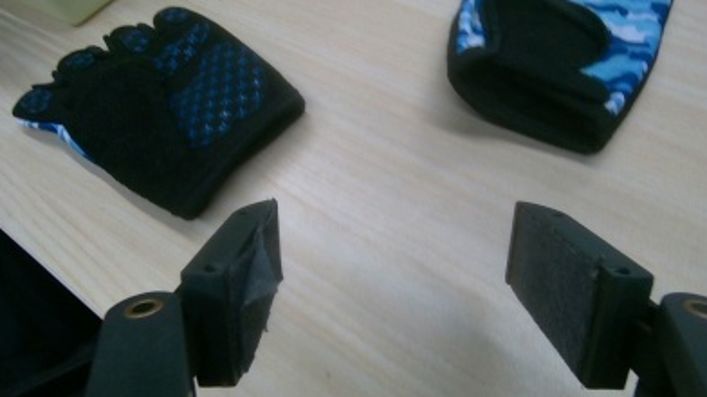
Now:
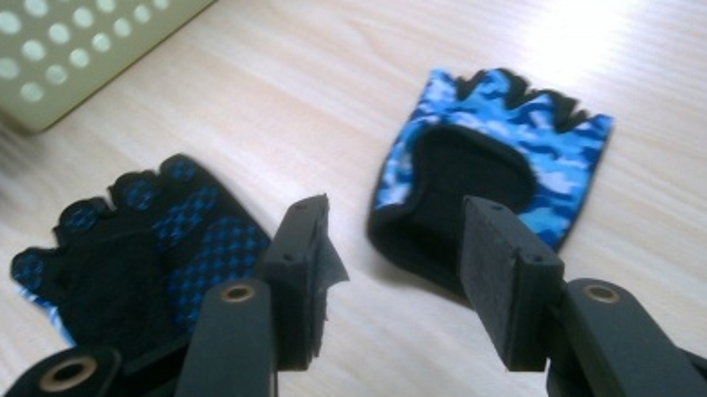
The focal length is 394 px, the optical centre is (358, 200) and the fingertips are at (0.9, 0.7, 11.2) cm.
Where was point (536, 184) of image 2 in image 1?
[608, 37]
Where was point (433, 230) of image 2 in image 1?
[519, 70]
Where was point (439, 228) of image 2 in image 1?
[524, 68]
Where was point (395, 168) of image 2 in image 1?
[469, 20]
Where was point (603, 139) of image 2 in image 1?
out of view
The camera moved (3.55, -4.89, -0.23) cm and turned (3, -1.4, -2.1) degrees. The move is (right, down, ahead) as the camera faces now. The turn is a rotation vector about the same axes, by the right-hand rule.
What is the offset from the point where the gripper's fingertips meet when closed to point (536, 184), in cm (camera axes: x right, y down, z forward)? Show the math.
Match in image 1: (608, 37)
Lens distortion: small
With the camera's turn undone = (608, 37) rotated by (-3, 1.4, 2.1) degrees = (622, 68)
Parallax in y = 68 - 184 = -116 px
Pixels from centre = 68 - 200 = -132 px
Depth = (focal length * move down - pixels from centre * move ahead) / parallax = (394 * (-4.89) - (-132) * (-0.23)) / (-116) = (-1926.66 - 30.36) / (-116) = -1957.02 / (-116) = 16.9 cm
Right of the camera = (x - centre x) * depth / focal length = (536 - 358) * 16.9 / 394 = 7.6 cm
Down from the camera = (y - centre y) * depth / focal length = (184 - 200) * 16.9 / 394 = -0.7 cm
Offset = (right, down, depth) - fingertips = (7.6, -0.7, 16.9) - (0.9, 0.7, 11.2) = (6.7, -1.4, 5.7) cm
Between the fingers? no
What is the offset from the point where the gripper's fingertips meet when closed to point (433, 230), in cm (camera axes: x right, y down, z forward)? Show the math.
Match in image 1: (519, 70)
Lens distortion: small
With the camera's turn undone = (519, 70) rotated by (-3, 1.4, 2.1) degrees = (532, 97)
Parallax in y = 97 - 230 = -133 px
Pixels from centre = 97 - 200 = -103 px
Depth = (focal length * move down - pixels from centre * move ahead) / parallax = (394 * (-4.89) - (-103) * (-0.23)) / (-133) = (-1926.66 - 23.69) / (-133) = -1950.35 / (-133) = 14.7 cm
Right of the camera = (x - centre x) * depth / focal length = (433 - 358) * 14.7 / 394 = 2.8 cm
Down from the camera = (y - centre y) * depth / focal length = (230 - 200) * 14.7 / 394 = 1.1 cm
Offset = (right, down, depth) - fingertips = (2.8, 1.1, 14.7) - (0.9, 0.7, 11.2) = (1.9, 0.4, 3.5) cm
Between the fingers? no
